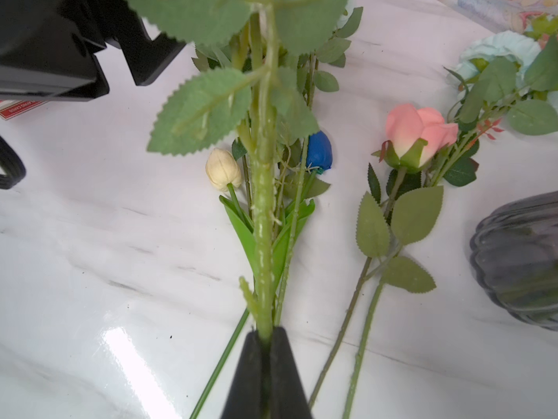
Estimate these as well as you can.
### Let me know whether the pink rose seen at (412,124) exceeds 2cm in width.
yes

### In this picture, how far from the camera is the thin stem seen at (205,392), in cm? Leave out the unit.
22.8

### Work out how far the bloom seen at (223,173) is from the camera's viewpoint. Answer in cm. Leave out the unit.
26.3

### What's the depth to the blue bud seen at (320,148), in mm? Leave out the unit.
271

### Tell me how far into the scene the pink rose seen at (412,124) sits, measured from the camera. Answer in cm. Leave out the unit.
24.5

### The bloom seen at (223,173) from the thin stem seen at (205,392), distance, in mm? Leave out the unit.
184

